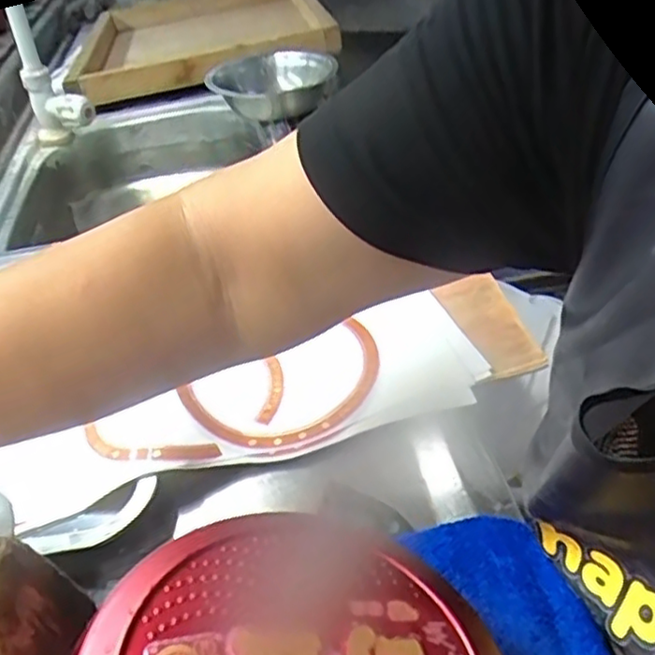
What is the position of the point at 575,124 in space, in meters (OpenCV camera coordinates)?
(0.086, -0.070, 0.232)

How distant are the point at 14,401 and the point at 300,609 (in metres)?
0.165

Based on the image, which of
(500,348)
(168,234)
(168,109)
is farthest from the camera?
(168,109)

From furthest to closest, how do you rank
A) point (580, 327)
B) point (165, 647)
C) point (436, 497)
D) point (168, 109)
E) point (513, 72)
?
1. point (168, 109)
2. point (436, 497)
3. point (580, 327)
4. point (513, 72)
5. point (165, 647)

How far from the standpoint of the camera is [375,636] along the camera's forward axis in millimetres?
212

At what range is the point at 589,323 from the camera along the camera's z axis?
0.254m

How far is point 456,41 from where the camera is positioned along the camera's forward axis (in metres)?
0.240

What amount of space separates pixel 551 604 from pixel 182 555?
147 mm

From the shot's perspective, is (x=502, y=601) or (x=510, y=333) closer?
(x=502, y=601)

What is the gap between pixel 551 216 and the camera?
0.271m

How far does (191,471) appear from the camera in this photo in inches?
15.78

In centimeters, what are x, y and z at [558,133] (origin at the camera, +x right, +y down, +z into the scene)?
(8.2, -6.9, 23.8)

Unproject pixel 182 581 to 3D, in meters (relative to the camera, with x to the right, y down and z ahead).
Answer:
(-0.046, 0.081, 0.214)

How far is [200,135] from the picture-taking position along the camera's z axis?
958 mm

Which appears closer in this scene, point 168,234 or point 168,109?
point 168,234

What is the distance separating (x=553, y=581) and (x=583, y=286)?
0.120 meters

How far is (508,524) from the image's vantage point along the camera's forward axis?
0.977 feet

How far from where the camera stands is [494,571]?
10.93 inches

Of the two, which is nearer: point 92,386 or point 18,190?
point 92,386

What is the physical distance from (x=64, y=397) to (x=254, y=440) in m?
0.142

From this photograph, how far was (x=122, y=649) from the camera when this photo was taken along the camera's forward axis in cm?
19.2

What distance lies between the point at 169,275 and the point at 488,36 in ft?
0.553

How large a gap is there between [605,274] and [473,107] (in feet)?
0.263
